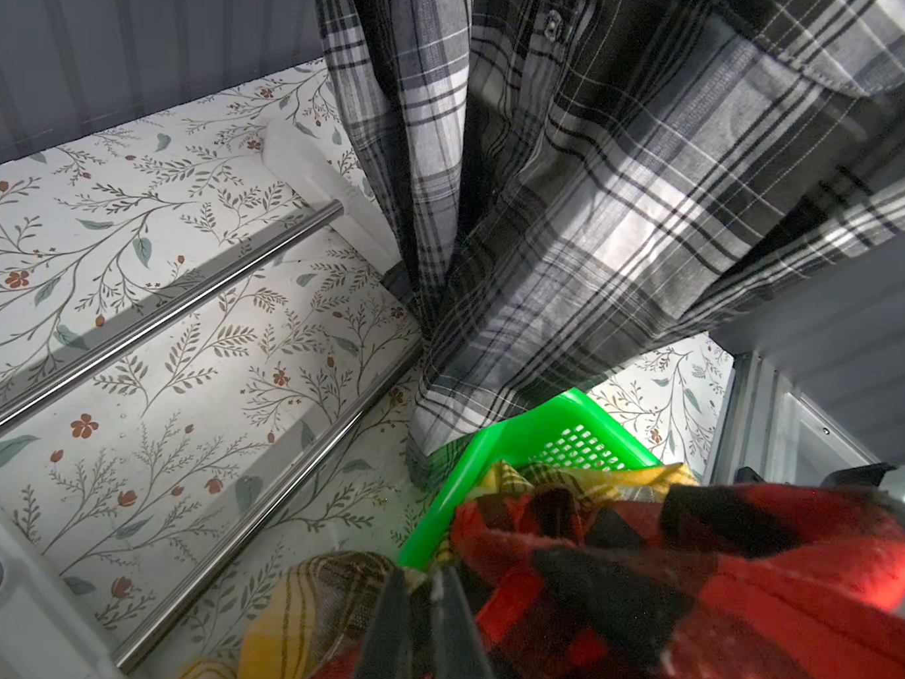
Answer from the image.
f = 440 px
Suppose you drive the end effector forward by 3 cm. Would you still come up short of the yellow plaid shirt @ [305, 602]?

Yes.

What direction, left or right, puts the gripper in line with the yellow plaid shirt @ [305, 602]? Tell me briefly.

Left, as far as I can tell.

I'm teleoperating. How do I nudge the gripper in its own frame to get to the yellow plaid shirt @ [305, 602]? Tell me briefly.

It's 5.6 cm left, 12.3 cm down and 8.1 cm forward.

